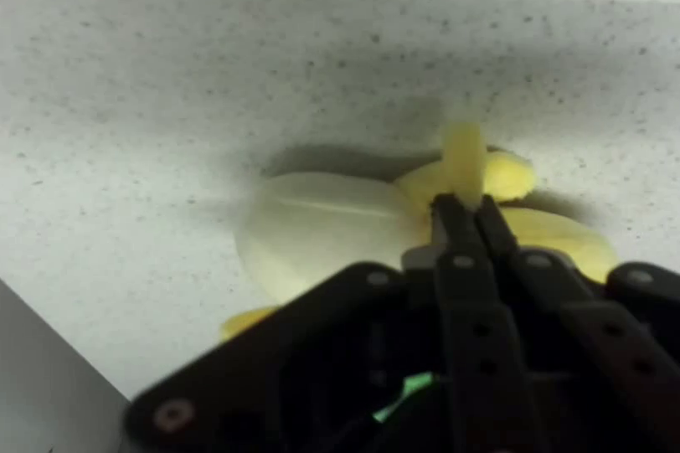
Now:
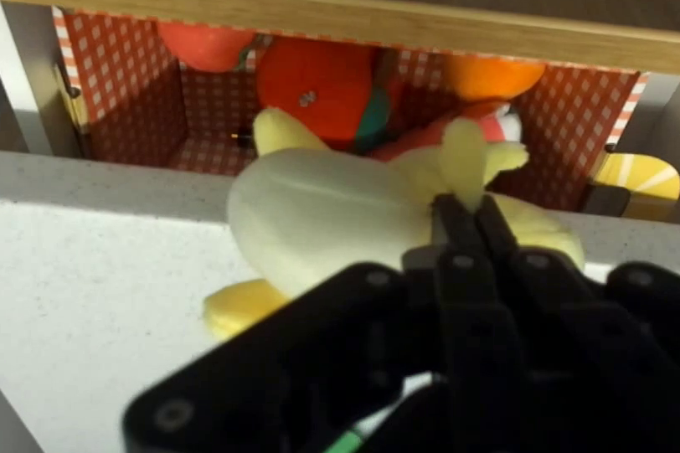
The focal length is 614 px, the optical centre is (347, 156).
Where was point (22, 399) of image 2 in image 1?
[46, 304]
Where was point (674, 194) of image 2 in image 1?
out of view
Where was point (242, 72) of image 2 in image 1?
out of view
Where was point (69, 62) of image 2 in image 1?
out of view
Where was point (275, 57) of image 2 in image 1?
out of view
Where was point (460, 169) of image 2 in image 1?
moved
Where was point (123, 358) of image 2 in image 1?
[162, 241]
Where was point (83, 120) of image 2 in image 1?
out of view
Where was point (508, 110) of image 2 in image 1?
out of view
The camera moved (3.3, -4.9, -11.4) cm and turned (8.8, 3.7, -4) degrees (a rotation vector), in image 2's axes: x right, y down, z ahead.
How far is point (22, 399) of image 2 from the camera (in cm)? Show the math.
Same point in image 1: (46, 304)
Lens distortion: small
Corrected for the turn = (46, 304) rotated by (-8.8, -3.7, 4) degrees = (-36, 391)
Shift in x = -36 - 22 = -58 px
Pixels from centre = -36 - 347 = -383 px
Depth = (focal length · move right - pixels from centre · move ahead) / shift = (614 · 3.3 - (-383) · (-11.4)) / (-58) = (2026.2 - 4366.2) / (-58) = -2340 / (-58) = 40.3 cm
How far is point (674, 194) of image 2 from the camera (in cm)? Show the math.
Same point in image 1: out of view, so can't triangulate
Depth ≈ 30.2 cm
